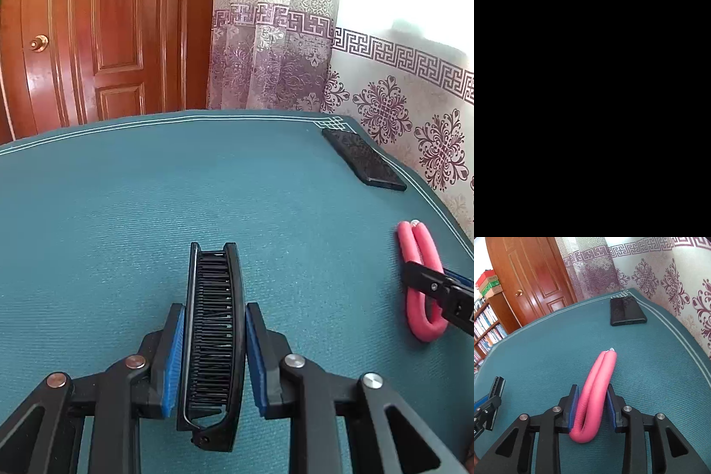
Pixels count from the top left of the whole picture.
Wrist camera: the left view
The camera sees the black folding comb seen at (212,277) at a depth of 12.5 cm.
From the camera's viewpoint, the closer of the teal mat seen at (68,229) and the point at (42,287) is the point at (42,287).
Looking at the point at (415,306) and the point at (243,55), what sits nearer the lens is the point at (415,306).
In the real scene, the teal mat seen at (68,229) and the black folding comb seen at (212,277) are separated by 14.9 cm, point to point.
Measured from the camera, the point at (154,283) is 16.9 cm away.
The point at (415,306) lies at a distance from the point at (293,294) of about 9.9 cm.
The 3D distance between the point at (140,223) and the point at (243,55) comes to 41.0 cm.
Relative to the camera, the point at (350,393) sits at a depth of 6.6 cm.
